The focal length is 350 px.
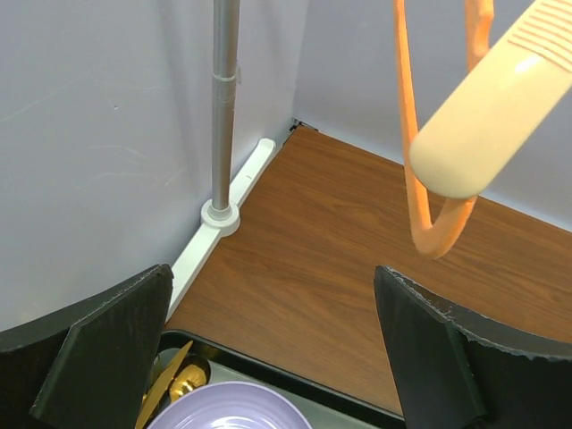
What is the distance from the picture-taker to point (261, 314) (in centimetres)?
45.7

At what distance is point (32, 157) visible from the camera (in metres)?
0.25

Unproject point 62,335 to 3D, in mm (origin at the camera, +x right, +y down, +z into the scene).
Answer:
(-51, 26, 77)

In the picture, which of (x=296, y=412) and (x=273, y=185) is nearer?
(x=296, y=412)

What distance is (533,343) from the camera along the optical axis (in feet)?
0.23

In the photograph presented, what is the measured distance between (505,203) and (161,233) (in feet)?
1.94

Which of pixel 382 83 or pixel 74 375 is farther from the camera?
pixel 382 83

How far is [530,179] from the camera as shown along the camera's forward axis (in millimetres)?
595

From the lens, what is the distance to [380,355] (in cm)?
44.1

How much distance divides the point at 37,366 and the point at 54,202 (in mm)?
265

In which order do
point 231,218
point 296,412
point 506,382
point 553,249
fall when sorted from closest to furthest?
point 506,382 → point 296,412 → point 231,218 → point 553,249

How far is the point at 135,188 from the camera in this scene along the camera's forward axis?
0.37 metres

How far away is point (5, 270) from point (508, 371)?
335 mm

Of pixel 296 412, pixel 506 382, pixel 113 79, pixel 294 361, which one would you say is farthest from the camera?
pixel 294 361

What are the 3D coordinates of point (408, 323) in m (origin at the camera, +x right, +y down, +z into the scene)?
(0.036, 0.033, 0.108)

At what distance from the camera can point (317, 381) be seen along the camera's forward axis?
16.30 inches

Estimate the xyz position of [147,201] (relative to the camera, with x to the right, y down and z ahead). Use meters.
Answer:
(-0.166, -0.018, 0.400)

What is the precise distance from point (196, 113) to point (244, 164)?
188 millimetres

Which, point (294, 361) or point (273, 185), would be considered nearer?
point (294, 361)

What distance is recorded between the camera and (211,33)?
379mm

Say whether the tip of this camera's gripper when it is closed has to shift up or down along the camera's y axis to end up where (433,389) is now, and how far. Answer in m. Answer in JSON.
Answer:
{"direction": "down", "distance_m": 0.021}

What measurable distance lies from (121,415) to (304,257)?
420 mm

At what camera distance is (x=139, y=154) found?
1.175 ft

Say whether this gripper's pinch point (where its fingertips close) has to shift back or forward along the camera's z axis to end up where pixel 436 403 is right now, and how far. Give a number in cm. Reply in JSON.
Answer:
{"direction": "back", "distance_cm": 6.0}

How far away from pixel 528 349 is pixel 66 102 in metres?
0.31

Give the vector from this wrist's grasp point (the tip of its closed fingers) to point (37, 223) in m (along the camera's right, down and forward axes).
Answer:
(-0.198, -0.019, 0.130)

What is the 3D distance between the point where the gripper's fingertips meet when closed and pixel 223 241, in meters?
0.38
